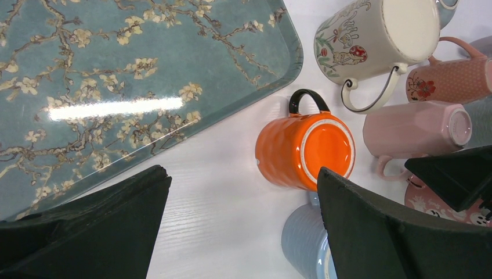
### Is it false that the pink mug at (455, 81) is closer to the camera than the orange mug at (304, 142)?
yes

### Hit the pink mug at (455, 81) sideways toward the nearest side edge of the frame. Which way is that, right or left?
right

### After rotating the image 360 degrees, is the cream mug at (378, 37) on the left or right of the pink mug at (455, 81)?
left

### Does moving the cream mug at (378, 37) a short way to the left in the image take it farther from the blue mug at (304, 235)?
no

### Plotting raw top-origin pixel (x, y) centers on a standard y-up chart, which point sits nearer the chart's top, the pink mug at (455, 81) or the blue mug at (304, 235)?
the blue mug

